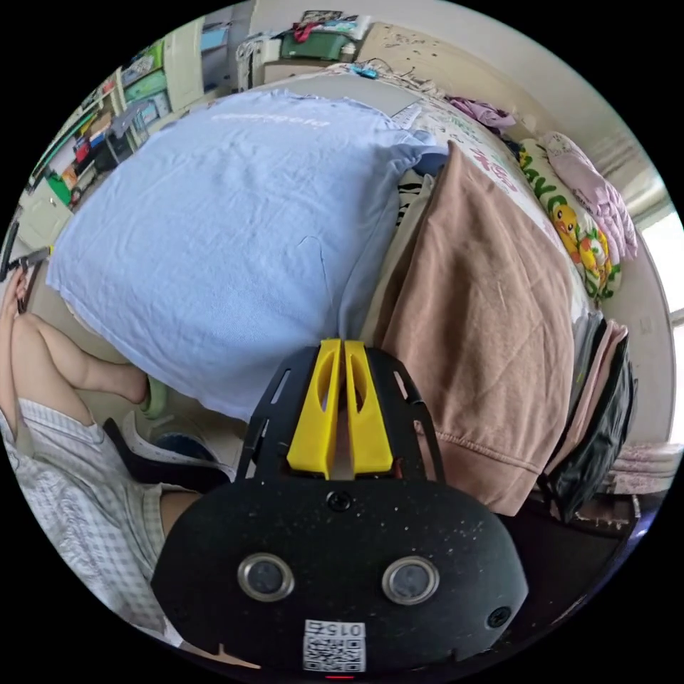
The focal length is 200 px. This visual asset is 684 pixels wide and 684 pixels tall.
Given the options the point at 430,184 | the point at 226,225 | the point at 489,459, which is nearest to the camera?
the point at 489,459

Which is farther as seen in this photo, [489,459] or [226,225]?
[226,225]

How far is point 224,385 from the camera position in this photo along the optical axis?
0.25 m

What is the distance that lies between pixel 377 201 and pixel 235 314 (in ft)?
1.07

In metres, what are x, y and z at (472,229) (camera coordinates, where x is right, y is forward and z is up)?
(0.209, 0.248, 0.187)

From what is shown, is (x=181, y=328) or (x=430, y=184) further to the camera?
(x=430, y=184)

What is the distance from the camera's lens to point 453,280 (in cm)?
23.3

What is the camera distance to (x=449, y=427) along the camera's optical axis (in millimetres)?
201

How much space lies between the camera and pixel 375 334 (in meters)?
0.25

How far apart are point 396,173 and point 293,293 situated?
14.71 inches

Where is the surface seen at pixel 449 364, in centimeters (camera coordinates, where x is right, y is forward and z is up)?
(12.5, 21.3, -2.1)

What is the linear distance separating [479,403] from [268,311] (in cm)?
29.1

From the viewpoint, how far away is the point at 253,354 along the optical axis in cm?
24.3

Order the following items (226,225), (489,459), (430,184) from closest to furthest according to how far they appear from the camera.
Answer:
(489,459) → (226,225) → (430,184)

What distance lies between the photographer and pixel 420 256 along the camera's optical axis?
0.23m

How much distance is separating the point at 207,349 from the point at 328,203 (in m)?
0.31

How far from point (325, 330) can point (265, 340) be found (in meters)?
0.08

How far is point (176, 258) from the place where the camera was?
22.6 cm

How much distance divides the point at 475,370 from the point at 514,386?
3.18 inches

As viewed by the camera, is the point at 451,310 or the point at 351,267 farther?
the point at 351,267

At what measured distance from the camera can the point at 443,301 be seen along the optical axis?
0.23 meters

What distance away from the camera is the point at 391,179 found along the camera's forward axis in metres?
0.34

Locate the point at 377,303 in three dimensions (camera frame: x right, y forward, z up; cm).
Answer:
(4.9, 26.9, 5.9)
